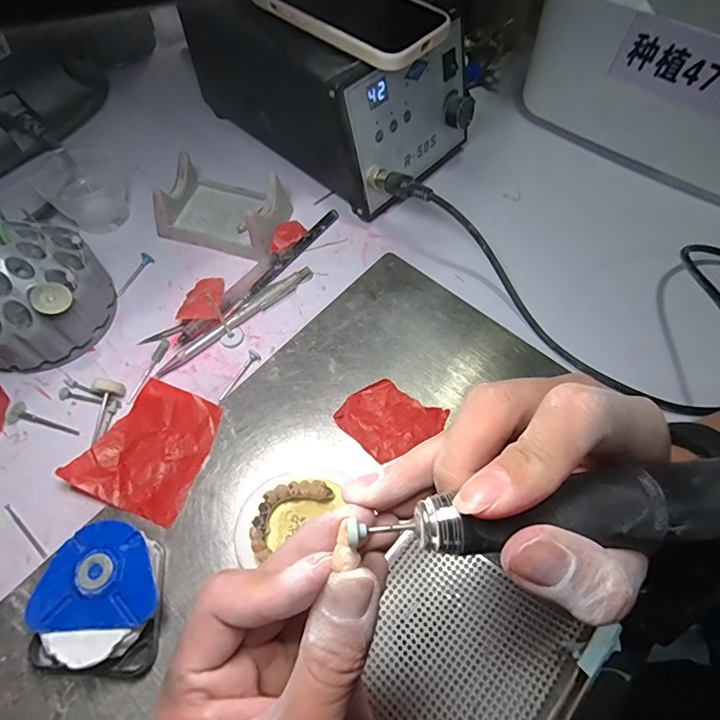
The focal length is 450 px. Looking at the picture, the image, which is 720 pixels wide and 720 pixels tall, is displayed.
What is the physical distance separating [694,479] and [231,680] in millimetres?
164

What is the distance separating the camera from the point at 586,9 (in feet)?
1.21

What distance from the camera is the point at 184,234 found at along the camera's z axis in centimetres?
37.8

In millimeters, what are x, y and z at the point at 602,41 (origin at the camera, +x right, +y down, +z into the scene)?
(201, -264, 376)

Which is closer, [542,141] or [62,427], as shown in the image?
[62,427]

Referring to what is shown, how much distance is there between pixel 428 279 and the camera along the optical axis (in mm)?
373

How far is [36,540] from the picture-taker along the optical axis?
276 mm

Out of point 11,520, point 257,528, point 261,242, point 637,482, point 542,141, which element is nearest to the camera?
point 637,482

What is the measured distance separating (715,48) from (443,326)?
0.930 feet

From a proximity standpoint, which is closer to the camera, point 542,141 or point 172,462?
point 172,462

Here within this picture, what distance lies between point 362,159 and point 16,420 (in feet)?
1.02

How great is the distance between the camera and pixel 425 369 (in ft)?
1.09

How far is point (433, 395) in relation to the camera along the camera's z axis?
1.058 feet

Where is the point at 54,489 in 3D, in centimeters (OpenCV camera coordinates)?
(-19.3, 8.2, 28.7)

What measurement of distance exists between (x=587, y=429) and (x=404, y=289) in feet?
0.82

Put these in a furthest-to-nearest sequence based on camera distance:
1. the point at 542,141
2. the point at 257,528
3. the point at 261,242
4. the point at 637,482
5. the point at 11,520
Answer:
the point at 542,141 > the point at 261,242 > the point at 11,520 > the point at 257,528 > the point at 637,482

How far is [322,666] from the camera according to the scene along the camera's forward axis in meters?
0.14

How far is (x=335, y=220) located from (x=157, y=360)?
0.19m

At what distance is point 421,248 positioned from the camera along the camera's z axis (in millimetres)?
387

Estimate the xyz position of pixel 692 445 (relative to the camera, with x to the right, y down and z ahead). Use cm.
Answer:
(17.3, 4.4, 23.6)

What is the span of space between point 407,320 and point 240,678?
254 mm

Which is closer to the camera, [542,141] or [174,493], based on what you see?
[174,493]

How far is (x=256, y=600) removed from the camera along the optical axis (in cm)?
14.1
